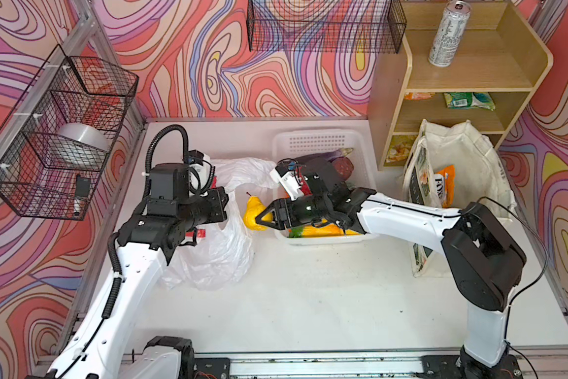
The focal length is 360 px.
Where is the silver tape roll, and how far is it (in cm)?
(87, 133), 74.9 cm
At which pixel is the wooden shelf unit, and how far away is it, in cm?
(404, 91), 86.4 cm
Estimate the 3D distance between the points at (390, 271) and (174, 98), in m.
0.86
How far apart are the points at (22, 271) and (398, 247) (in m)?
0.84
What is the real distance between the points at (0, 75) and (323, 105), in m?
0.87
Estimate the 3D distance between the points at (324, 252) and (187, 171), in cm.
45.9
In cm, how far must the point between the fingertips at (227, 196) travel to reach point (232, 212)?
4.2
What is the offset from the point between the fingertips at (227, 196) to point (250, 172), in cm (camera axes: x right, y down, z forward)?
4.8, -5.3, 3.7
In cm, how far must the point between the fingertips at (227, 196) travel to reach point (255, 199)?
8.3
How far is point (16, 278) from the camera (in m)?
0.72
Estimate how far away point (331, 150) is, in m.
1.10
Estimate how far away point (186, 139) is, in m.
0.66
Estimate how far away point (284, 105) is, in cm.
125.2
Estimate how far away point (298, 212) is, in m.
0.80
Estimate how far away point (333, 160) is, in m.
1.05
